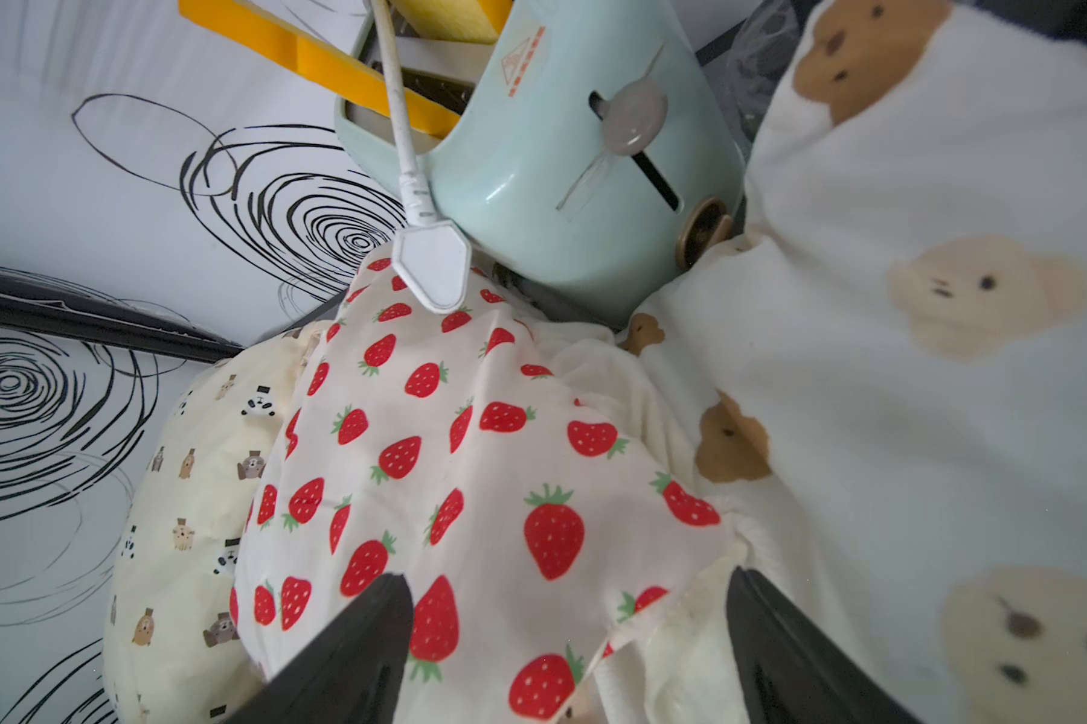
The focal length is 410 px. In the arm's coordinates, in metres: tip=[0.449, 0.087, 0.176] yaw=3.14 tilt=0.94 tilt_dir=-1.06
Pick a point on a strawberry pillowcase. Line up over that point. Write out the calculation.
Strawberry pillowcase: pixel (448, 473)
Where the gripper would land: (602, 583)
Error right in the image ~ -0.057 m
Error up in the image ~ 0.027 m
Image right, in the arm's axes = (cos(yaw), sin(yaw)) = (cos(3.14), sin(3.14)) = (-1.000, 0.002)
Image up, in the arm's axes = (-sin(yaw), cos(yaw)) = (-0.002, -1.000)
Move = error right * image right + error up * image up = -0.057 * (-1.000, 0.002) + 0.027 * (-0.002, -1.000) = (0.057, -0.027) m
Target = tip + move = (0.449, 0.087) + (0.057, -0.027) = (0.506, 0.060) m
Length of the move = sqrt(0.057**2 + (-0.027)**2) = 0.063 m
Lined up before moving (within 0.02 m)? 0.063 >= 0.02, so no
